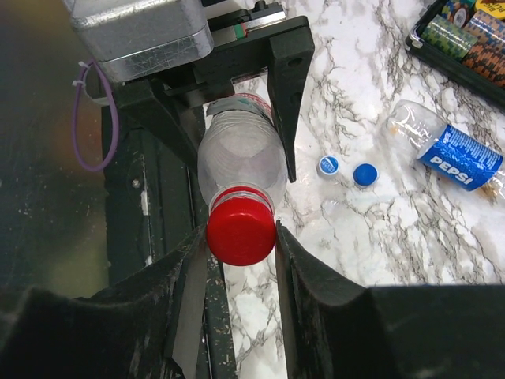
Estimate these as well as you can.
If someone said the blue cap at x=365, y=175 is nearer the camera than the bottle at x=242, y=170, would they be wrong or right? wrong
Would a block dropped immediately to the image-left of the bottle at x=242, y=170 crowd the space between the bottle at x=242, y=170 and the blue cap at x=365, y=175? no
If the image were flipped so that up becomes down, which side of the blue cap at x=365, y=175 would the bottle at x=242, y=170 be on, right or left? left
